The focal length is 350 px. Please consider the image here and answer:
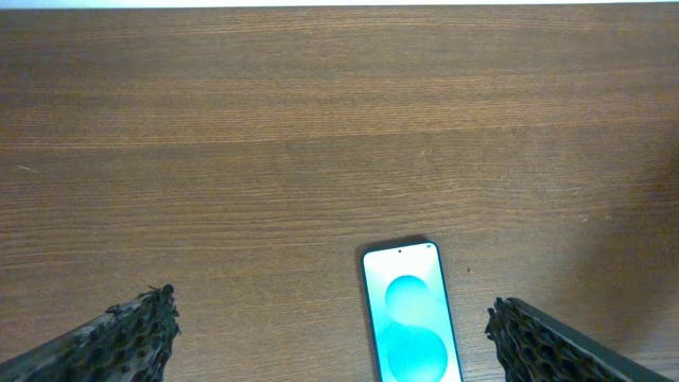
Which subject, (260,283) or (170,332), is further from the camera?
(260,283)

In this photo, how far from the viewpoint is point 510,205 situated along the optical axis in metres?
0.356

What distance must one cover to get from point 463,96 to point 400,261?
0.191 meters

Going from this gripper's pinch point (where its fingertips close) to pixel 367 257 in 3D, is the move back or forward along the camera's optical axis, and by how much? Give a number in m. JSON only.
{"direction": "forward", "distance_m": 0.233}

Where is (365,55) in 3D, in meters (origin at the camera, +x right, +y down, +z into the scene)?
(0.027, -0.146, 0.369)

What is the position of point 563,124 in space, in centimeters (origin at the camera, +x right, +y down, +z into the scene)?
(24.7, -7.4, 37.7)

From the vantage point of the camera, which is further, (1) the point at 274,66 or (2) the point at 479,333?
(1) the point at 274,66

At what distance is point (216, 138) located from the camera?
13.39 inches

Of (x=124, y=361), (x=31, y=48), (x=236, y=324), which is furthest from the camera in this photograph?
(x=31, y=48)

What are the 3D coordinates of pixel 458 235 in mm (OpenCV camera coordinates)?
(119, 44, 346)

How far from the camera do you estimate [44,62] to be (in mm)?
337

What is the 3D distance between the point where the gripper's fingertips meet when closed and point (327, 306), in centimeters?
24.0

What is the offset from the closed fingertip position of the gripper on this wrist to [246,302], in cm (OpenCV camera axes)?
(-8.6, 6.9, 22.3)

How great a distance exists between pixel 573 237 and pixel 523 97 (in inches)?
6.25

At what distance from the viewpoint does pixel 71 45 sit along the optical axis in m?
0.342

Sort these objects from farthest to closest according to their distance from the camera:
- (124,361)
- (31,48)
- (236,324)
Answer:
(31,48)
(236,324)
(124,361)

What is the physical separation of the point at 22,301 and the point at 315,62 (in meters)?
0.350

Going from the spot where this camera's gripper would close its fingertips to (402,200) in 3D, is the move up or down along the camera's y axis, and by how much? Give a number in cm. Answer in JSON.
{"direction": "up", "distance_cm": 2.5}

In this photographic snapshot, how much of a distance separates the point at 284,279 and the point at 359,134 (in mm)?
161

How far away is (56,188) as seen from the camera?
0.319 meters

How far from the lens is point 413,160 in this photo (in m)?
0.355

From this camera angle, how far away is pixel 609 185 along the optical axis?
0.370 meters

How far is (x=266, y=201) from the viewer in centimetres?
33.5

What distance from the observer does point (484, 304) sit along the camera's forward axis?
0.337 m

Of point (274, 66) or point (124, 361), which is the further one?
point (274, 66)

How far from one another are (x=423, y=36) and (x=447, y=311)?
0.950ft

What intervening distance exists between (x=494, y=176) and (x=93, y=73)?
420 millimetres
